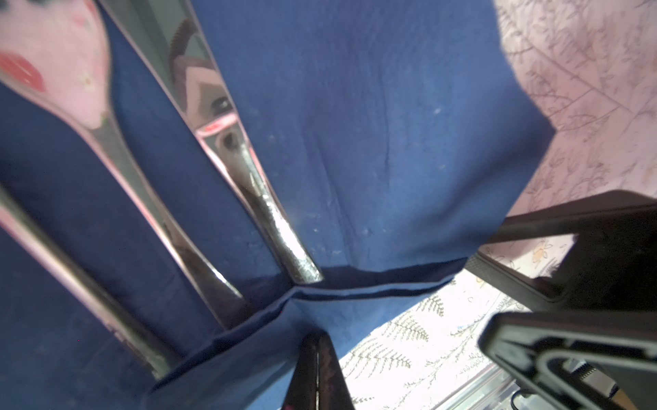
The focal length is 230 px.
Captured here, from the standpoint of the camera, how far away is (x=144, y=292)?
6.6 cm

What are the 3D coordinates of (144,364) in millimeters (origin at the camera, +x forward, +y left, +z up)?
(73, 55, -44)

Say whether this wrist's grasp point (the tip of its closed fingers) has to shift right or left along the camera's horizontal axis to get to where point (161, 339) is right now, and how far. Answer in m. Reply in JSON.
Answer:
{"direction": "left", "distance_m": 0.049}

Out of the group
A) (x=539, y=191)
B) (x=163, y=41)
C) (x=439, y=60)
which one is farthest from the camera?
(x=539, y=191)

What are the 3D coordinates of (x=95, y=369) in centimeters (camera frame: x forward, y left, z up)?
(6.8, 6.6, -4.2)

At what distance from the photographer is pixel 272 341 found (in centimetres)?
8.4

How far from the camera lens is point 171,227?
2.48 inches

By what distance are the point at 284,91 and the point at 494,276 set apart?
12.7cm

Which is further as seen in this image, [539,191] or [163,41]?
[539,191]

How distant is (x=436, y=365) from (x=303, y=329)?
0.410ft

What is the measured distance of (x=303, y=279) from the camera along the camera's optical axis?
0.085 m

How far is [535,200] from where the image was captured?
0.138 meters

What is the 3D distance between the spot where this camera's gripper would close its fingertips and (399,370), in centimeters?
7.9

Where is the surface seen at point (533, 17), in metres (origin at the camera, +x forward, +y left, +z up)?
(0.091, -0.085, 0.074)

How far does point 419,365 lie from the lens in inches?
5.89

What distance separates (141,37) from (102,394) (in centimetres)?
9.5

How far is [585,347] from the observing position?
0.061m

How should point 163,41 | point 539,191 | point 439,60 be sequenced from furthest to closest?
point 539,191 → point 439,60 → point 163,41

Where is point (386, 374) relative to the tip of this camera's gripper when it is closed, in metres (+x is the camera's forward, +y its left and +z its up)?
(0.043, -0.041, -0.037)

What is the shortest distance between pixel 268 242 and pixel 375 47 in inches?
2.44

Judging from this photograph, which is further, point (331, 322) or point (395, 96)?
point (331, 322)

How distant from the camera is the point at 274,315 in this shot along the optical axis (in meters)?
0.082

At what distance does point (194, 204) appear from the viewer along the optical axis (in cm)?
6.4

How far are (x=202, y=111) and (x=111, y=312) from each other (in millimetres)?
58

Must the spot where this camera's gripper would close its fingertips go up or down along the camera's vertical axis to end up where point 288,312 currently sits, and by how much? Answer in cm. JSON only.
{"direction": "up", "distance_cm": 1.8}

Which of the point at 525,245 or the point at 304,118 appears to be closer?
the point at 304,118
